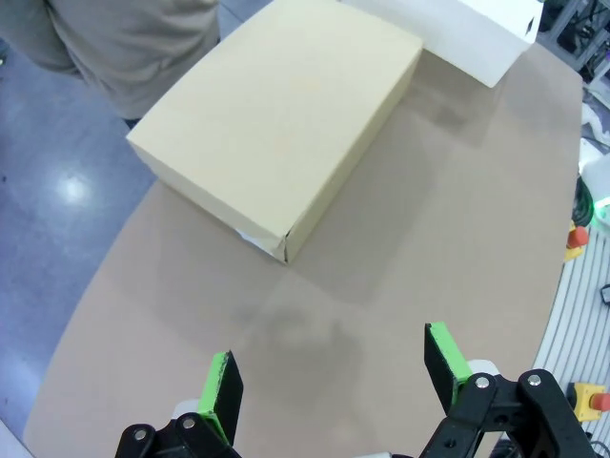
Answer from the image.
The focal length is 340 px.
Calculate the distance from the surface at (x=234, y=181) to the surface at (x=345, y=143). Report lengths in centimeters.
11.9 cm.
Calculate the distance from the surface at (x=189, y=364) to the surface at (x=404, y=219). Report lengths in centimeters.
33.7 cm.
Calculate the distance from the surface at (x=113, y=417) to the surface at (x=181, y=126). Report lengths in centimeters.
37.2 cm.
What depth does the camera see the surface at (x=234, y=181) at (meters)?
0.324 m.
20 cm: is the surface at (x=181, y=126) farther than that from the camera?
Yep.
